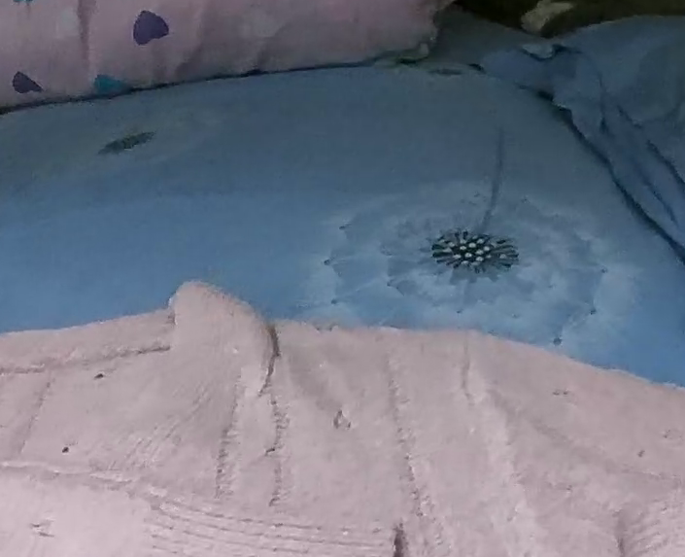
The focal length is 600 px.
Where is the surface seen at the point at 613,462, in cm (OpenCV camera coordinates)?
(9.6, 6.1, 18.7)

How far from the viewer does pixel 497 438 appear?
19.8cm

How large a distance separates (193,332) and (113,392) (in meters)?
0.043

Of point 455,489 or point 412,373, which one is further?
point 412,373

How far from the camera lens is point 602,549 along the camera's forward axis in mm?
161

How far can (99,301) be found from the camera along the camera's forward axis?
304mm

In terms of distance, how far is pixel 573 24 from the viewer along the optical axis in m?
0.802

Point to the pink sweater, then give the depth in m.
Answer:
(246, 554), 0.168 m

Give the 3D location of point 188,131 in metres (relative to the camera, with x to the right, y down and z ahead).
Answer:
(-0.143, -0.143, 0.538)

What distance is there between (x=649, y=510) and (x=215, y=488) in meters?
0.148

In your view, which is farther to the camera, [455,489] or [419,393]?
[419,393]

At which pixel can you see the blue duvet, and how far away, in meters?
[518,185], 0.388 meters

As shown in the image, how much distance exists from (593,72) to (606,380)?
15.63 inches

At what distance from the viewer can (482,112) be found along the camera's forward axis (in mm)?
526

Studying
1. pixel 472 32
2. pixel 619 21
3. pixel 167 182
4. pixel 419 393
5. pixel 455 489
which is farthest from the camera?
pixel 472 32

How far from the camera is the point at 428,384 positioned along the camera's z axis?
221 mm

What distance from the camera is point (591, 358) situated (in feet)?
0.800

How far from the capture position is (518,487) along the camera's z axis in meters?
0.183

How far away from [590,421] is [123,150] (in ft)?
1.526
